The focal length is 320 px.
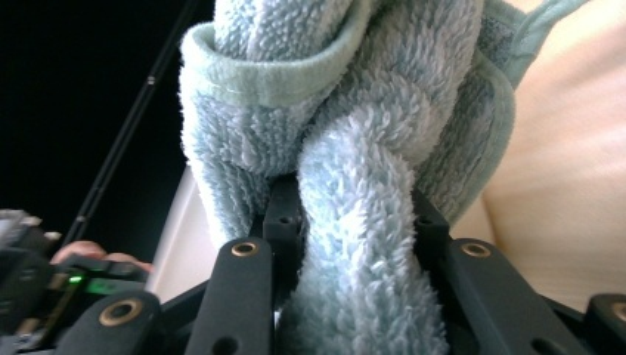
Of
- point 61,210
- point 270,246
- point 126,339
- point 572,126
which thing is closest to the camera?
point 126,339

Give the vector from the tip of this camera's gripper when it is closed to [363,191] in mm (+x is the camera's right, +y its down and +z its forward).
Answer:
(2, -4, -45)

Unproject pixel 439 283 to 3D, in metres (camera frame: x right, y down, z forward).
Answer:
(0.029, 0.024, 0.073)

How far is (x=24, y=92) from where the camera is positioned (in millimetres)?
924

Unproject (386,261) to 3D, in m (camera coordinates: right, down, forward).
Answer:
(0.014, 0.016, 0.063)

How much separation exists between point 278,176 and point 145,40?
50.03 inches

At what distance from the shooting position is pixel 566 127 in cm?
15.0

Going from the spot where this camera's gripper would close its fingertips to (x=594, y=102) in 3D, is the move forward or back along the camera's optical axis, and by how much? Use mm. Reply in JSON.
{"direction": "forward", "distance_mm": 31}

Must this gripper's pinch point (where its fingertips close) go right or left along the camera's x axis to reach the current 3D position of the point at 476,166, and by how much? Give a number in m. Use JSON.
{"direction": "right", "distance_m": 0.042}

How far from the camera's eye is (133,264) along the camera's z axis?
8.32 inches

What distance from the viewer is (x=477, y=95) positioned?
0.318 feet

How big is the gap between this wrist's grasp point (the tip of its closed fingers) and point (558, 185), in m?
0.107

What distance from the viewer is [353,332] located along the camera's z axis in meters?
0.059

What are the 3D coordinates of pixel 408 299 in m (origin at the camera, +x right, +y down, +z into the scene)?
(0.019, 0.024, 0.062)

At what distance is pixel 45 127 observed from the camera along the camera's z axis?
948 mm

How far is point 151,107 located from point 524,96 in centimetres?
117.5

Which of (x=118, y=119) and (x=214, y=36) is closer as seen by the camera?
(x=214, y=36)

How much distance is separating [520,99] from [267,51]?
0.562ft

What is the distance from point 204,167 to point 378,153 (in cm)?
4.2

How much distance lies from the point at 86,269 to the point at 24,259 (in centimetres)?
3.2

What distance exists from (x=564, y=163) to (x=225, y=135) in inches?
6.02

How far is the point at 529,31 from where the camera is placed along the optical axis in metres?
0.094

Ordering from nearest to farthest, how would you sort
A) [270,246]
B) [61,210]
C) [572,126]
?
[270,246] < [572,126] < [61,210]

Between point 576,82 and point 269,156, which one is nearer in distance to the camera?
point 269,156

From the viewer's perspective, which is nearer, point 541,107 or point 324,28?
point 324,28

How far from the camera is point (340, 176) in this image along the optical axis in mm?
70

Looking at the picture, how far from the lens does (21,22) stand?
36.55 inches
